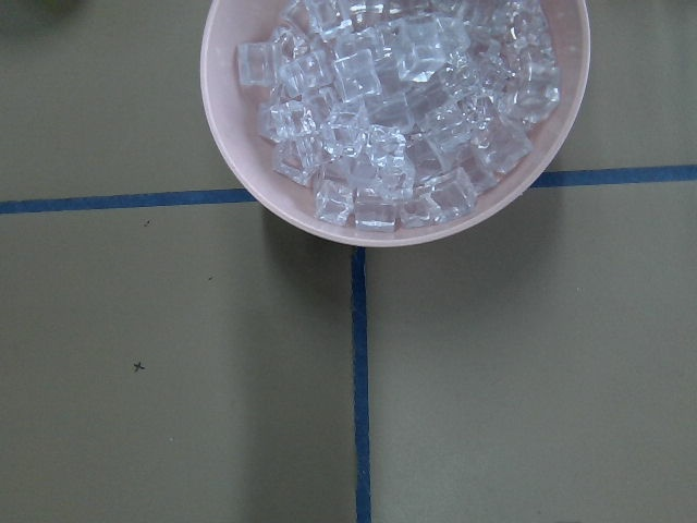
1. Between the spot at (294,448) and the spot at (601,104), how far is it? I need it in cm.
31.8 centimetres.
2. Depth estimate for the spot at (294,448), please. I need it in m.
0.357 metres.
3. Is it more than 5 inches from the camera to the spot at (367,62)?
Yes.
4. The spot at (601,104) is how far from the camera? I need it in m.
0.339 metres.
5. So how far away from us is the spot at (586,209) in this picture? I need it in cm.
33.7 centimetres.
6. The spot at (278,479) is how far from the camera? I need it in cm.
35.7 centimetres.
